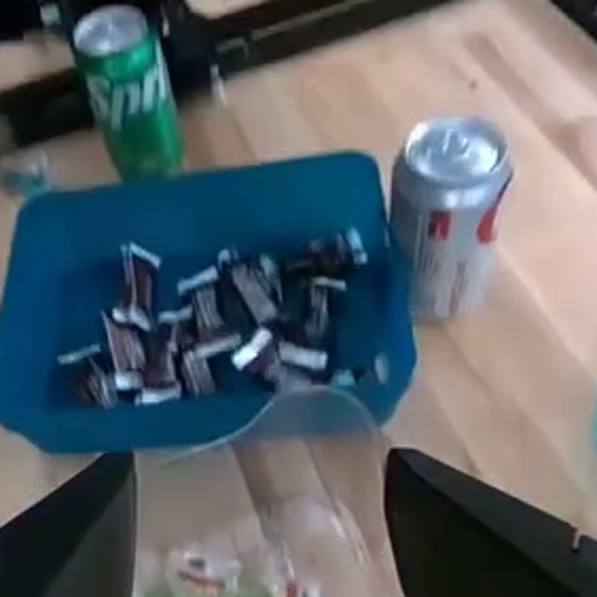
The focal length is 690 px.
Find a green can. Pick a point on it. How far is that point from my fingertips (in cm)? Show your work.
Where the fingertips would meet: pixel (273, 477), depth: about 10.9 cm
Green can: pixel (123, 85), depth: about 49.4 cm
Ahead = object depth - fingertip depth = 49.4 - 10.9 = 38.5 cm
Right of the fingertips: about -7.0 cm
Down from the fingertips: about -21.6 cm
Total distance = sqrt(ahead^2 + right^2 + down^2) = sqrt(38.5^2 + (-7.0)^2 + (-21.6)^2) = 44.7 cm
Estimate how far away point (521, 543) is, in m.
0.072
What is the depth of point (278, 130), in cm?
59.2
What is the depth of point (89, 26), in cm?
49.5
